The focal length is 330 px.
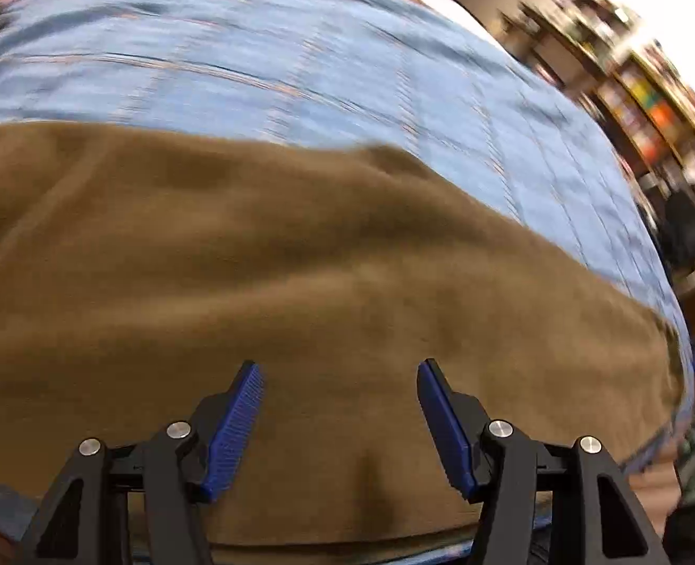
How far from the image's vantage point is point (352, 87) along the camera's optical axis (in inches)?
12.31

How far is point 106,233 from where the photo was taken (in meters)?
0.13

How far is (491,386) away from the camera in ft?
0.58

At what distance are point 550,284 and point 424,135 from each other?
0.662 ft

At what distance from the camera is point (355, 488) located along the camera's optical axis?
0.12 metres

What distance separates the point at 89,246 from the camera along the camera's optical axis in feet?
0.40

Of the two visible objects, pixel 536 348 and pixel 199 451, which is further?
pixel 536 348

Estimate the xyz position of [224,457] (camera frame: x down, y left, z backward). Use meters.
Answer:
(0.045, 0.032, -0.072)

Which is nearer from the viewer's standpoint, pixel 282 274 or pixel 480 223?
pixel 282 274

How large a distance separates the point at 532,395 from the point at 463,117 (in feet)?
1.17

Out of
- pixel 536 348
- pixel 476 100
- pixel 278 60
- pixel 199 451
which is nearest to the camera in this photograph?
pixel 199 451

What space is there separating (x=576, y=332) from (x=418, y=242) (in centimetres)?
16.8

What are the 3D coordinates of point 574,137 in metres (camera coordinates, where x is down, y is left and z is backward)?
(-0.335, -0.528, -0.563)

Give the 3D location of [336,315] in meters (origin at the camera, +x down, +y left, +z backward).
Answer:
(0.017, 0.005, -0.161)

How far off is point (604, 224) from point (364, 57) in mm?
480

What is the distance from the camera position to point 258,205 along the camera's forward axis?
0.17 metres

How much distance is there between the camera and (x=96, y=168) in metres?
0.14

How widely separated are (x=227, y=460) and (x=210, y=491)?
15 mm

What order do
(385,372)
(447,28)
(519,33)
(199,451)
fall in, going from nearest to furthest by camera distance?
(199,451)
(385,372)
(447,28)
(519,33)

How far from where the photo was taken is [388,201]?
194 millimetres

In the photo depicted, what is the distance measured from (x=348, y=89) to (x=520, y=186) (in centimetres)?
23.9

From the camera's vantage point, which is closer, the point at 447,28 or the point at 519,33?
the point at 447,28

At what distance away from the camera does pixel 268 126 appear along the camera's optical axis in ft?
0.80
